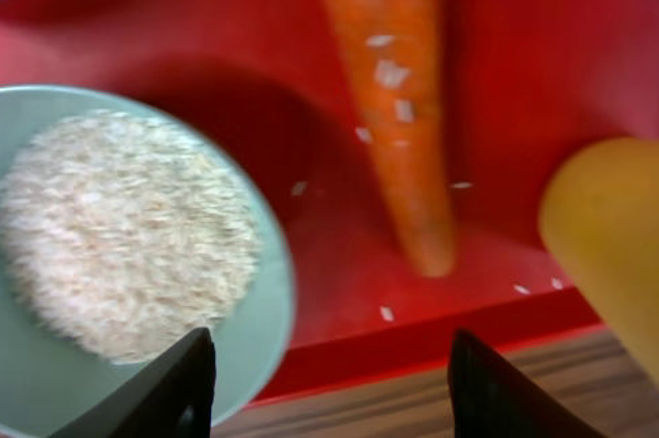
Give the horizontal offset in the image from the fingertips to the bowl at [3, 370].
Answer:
left: 111 mm
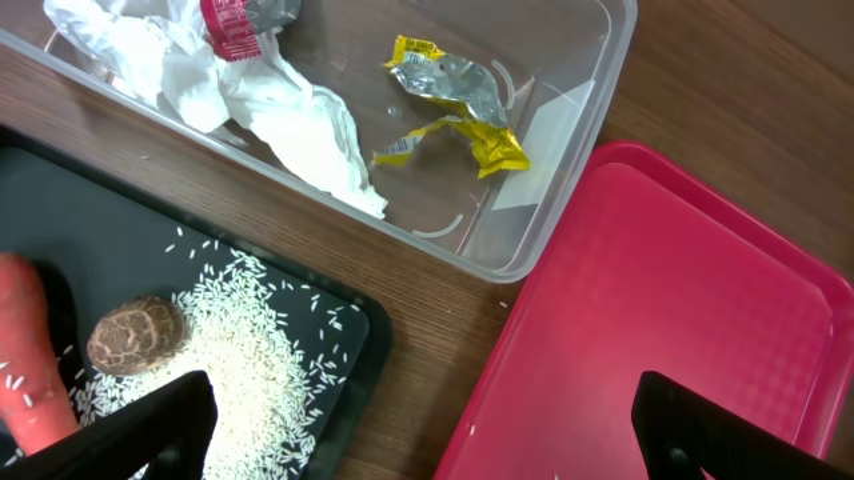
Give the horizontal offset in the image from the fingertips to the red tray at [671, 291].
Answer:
right: 196 mm
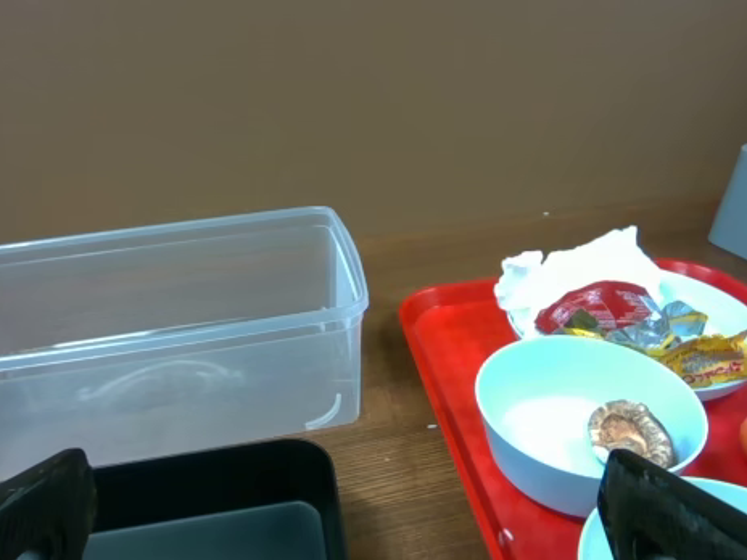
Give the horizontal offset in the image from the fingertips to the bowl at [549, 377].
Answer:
right: 135 mm
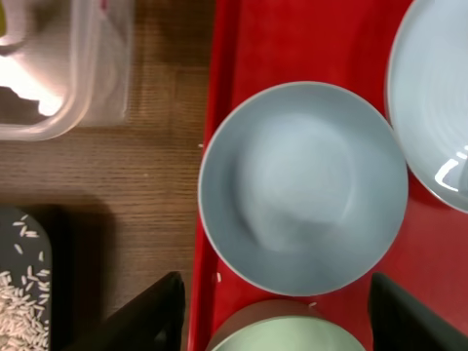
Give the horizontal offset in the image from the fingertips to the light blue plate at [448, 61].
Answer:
right: 125 mm
